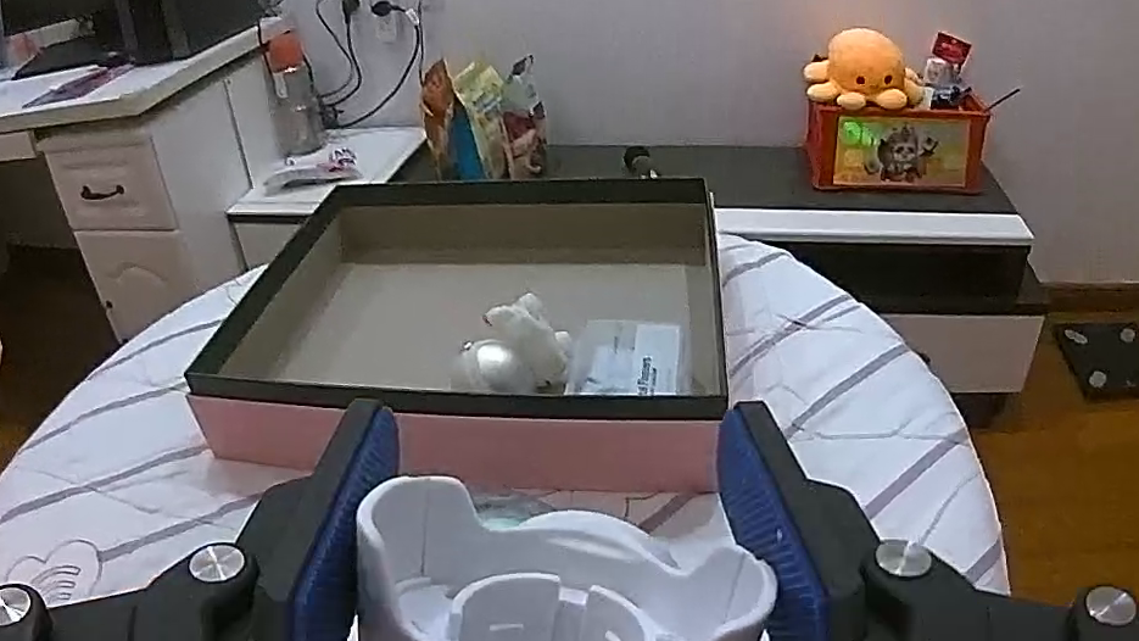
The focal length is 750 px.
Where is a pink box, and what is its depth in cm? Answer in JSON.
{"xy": [368, 306], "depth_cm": 51.0}
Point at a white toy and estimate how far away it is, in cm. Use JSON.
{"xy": [523, 355], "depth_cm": 38.9}
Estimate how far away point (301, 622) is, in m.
0.068
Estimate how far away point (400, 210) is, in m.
0.561
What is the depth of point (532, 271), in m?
0.532
